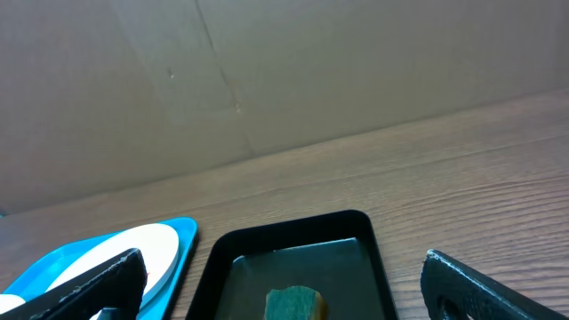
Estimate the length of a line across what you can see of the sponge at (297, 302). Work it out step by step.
Actual size ≈ 5.5 cm
Edge pixels: (265, 302), (325, 302)
Size in the image = 325 - 265 = 60 px
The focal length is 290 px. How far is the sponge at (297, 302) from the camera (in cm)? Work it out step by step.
Distance = focal length × actual size / size in the image = 290 × 5.5 / 60 = 26.6 cm
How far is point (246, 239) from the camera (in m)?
0.36
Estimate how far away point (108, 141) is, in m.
0.67
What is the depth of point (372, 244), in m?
0.30
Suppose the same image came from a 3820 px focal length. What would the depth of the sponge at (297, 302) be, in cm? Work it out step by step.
Distance = focal length × actual size / size in the image = 3820 × 5.5 / 60 = 350.2 cm
